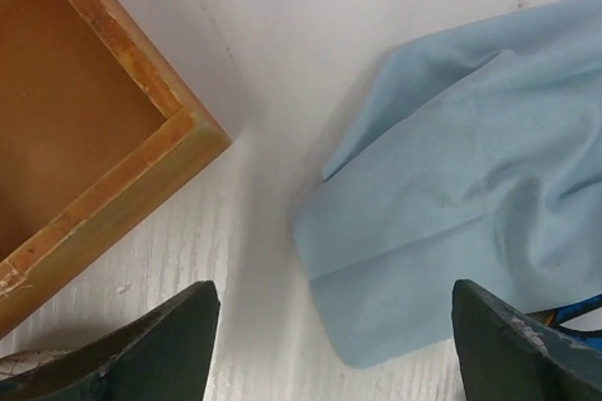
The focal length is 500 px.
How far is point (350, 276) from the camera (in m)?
0.175
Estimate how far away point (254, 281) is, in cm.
17.6
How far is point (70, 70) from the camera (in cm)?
16.6
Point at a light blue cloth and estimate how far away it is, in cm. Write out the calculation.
Location: (497, 179)
Endpoints: (452, 29), (538, 310)
Size in pixels = √((538 - 452)² + (310 - 29)²) = 294 px
Physical size ≈ 10.2 cm
Distance from the camera = focal length × physical size / size in pixels = 500 × 10.2 / 294 = 17.3 cm
